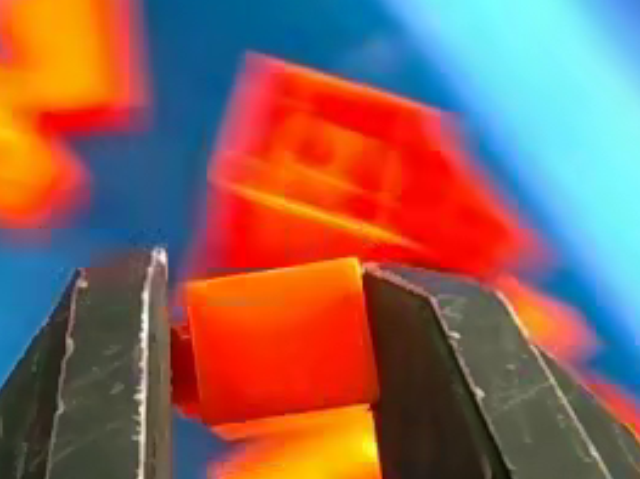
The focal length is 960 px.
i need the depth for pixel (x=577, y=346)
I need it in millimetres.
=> 183 millimetres
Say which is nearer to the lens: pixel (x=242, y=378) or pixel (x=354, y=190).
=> pixel (x=242, y=378)
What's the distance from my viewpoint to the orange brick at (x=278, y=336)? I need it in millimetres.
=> 105 millimetres
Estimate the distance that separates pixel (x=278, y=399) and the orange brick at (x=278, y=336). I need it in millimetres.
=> 7 millimetres
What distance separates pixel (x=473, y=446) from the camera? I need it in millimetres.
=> 74 millimetres
